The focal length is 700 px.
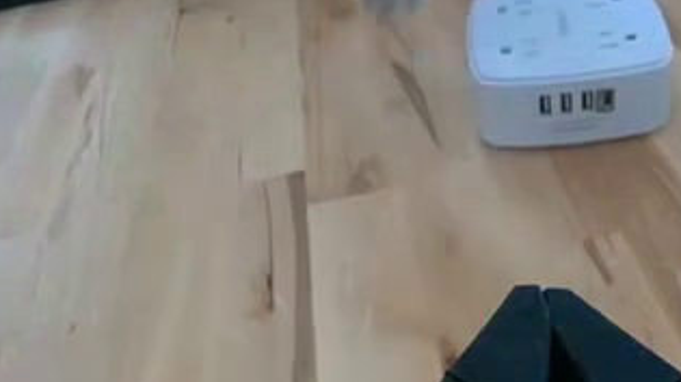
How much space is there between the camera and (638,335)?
0.854 ft

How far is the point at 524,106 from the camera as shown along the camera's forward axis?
33.7 centimetres

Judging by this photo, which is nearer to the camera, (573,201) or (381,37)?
(573,201)

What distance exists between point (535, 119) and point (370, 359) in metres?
0.144

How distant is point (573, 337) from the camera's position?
82mm

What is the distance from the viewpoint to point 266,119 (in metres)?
0.425

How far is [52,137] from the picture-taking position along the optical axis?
18.18 inches

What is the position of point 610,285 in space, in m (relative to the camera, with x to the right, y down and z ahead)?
(0.116, 0.041, 0.284)

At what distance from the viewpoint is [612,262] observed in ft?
0.967

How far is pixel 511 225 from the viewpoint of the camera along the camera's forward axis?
327mm

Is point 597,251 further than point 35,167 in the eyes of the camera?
No

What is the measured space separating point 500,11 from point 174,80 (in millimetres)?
220

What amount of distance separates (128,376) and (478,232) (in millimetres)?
165

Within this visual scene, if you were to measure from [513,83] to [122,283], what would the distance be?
210 millimetres

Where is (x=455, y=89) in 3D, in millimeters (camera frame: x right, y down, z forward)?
(68, -60, 409)

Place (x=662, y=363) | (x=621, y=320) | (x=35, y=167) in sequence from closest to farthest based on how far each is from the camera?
(x=662, y=363)
(x=621, y=320)
(x=35, y=167)

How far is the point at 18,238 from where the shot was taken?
0.392 m

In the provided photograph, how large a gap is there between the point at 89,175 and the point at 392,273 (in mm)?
192

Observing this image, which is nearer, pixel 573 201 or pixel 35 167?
pixel 573 201

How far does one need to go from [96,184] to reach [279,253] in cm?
12.6

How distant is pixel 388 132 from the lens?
0.391 metres

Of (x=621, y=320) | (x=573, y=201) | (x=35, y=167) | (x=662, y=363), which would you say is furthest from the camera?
(x=35, y=167)

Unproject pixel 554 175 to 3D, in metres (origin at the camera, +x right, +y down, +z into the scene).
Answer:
(0.109, -0.008, 0.343)
